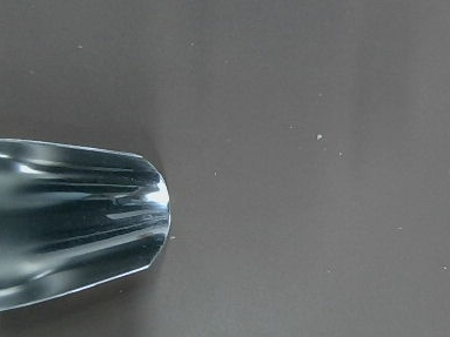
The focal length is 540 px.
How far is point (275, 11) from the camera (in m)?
0.346
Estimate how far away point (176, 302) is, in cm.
35.0
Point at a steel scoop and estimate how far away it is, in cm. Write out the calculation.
Location: (32, 224)
Edge pixels: (28, 140), (28, 305)
Apparent size = 305 - 140 = 165 px
Physical size: about 9.5 cm
Distance = focal length * physical size / apparent size = 540 * 9.5 / 165 = 31.1 cm
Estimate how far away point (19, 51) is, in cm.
33.7
